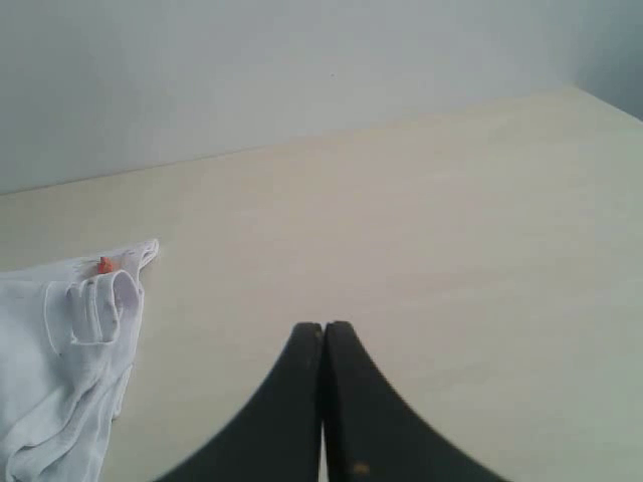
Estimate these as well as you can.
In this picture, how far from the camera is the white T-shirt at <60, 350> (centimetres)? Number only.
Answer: 37.4
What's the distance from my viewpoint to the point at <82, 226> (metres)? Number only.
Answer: 0.563
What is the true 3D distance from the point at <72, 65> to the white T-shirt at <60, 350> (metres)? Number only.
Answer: 0.355
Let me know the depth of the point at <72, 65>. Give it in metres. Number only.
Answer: 0.576
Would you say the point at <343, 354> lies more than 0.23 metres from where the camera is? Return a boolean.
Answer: False
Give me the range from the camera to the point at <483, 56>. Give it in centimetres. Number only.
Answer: 63.8
